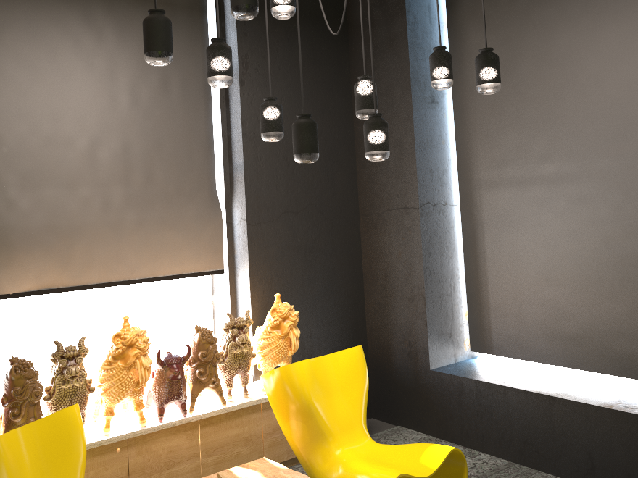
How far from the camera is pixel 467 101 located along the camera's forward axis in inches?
195

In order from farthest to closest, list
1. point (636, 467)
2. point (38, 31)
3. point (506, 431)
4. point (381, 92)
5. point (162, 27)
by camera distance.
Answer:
point (381, 92), point (506, 431), point (38, 31), point (636, 467), point (162, 27)

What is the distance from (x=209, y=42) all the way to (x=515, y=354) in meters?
3.30

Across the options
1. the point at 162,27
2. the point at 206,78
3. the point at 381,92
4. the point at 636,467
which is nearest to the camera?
the point at 162,27

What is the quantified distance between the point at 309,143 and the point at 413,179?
2.06m

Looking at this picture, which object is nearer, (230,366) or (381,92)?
(230,366)

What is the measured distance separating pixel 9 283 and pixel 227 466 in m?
1.77

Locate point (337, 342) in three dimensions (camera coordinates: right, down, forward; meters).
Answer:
(0.15, 0.83, 5.25)

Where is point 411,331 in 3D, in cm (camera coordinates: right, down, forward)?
(71, 70, 503)

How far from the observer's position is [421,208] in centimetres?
487

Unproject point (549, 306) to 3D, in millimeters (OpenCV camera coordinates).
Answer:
(1598, 465, 4558)

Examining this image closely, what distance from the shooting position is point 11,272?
3919 millimetres

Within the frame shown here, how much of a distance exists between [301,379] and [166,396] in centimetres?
85

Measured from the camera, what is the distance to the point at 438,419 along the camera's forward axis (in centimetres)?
489

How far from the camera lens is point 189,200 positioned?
15.3ft

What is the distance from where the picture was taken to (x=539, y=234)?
4.56 meters

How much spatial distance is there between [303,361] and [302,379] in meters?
0.09

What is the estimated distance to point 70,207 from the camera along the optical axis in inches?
163

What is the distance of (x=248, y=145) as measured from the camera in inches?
186

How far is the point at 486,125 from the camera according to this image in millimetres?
4824

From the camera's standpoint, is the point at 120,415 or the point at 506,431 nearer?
the point at 120,415

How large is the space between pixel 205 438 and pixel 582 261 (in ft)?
8.82
